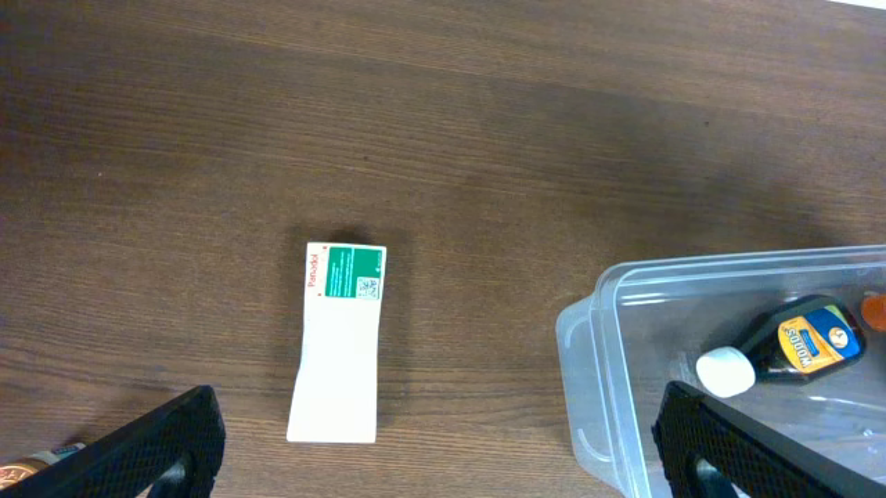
How far forward is the green label, measured from the fingertips along where the gripper points? In inches, please. Answer in a sentence. Counting only the direction the gripper points, the green label is ahead of the jaw tips by 7.2 inches.
How close are the fingertips to the container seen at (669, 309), distance-wise? In inches, please. Tell me briefly. Distance from the fingertips to the container: 11.7 inches.
What's the lateral misalignment of the green label relative to the jaws? In inches, please. Answer in a sentence. Taken left-right from the claw, the green label is located 2.2 inches left.
